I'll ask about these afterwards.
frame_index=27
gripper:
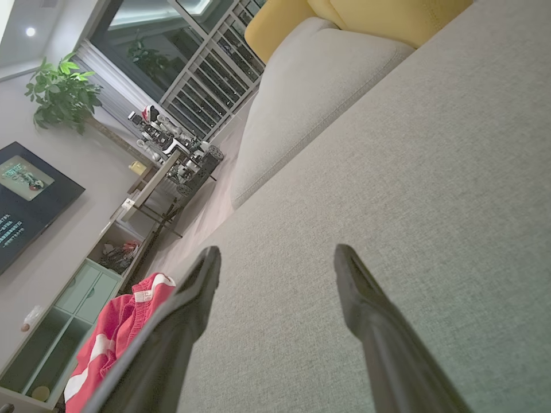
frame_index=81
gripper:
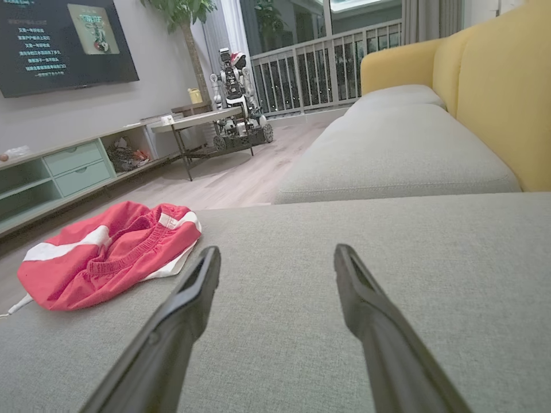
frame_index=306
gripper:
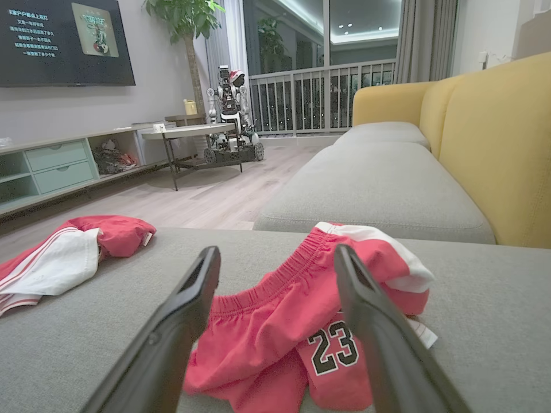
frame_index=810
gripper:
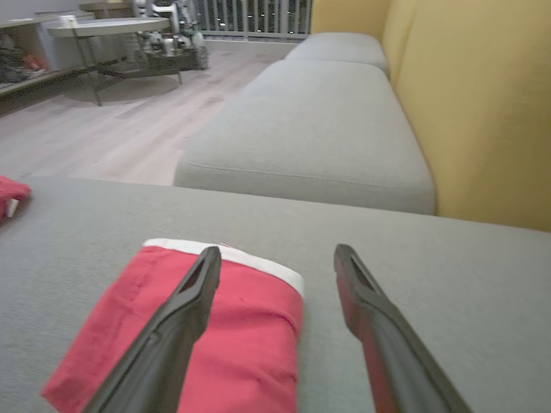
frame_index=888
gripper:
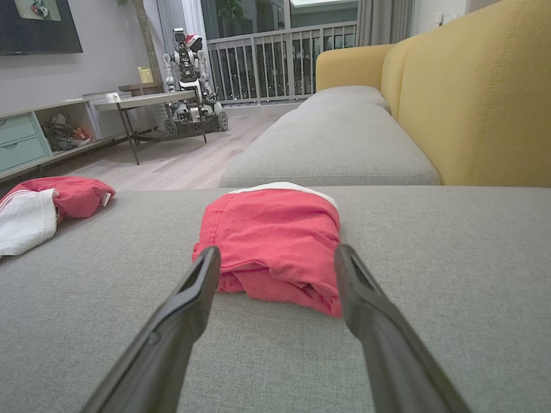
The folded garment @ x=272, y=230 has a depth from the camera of 0.28m.
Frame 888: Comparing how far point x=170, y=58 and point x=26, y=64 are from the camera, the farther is point x=170, y=58.
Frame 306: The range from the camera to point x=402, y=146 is 1.42m.
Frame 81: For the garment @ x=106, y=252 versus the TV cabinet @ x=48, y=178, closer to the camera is the garment.
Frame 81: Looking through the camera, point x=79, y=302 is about 0.35m away.
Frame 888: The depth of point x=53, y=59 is 2.44m.
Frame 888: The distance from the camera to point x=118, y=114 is 2.72m.
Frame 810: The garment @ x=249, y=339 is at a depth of 0.19m.
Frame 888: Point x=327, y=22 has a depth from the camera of 3.71m.
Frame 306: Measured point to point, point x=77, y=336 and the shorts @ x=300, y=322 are 0.28m apart.
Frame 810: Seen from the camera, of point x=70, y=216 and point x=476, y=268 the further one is point x=70, y=216.
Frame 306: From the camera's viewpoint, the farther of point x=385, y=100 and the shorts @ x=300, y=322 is point x=385, y=100.
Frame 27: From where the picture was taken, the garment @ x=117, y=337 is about 0.43m away.
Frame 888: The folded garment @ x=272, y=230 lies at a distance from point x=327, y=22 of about 4.20m.
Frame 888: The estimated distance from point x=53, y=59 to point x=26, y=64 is 0.26m.
